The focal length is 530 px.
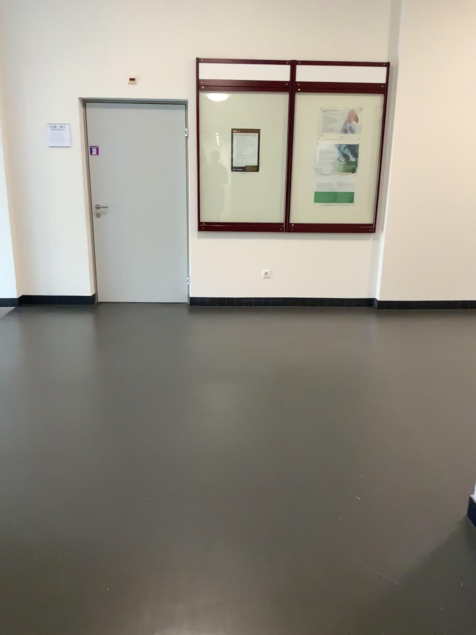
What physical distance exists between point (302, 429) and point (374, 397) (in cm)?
69

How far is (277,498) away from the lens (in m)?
2.36

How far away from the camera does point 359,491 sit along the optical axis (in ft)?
7.96

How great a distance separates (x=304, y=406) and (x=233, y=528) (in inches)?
49.1

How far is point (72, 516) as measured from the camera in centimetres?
222

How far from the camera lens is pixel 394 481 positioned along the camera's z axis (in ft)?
8.23

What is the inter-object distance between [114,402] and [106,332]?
144 cm

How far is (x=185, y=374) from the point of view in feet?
12.4

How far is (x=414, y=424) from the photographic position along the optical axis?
10.1 ft

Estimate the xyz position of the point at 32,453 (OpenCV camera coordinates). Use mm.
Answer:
(-1045, 699, 2680)

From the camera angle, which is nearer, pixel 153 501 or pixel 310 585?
pixel 310 585

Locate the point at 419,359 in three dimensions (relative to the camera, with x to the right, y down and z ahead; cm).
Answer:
(139, 34, 411)

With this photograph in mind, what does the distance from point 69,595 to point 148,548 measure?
0.33m

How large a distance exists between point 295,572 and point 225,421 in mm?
1225

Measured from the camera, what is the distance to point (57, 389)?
3449 millimetres

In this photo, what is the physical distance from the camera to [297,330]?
15.9ft

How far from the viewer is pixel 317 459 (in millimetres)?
2693

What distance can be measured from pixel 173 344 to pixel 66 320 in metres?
1.22

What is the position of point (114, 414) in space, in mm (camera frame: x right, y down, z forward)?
(-738, 582, 3129)
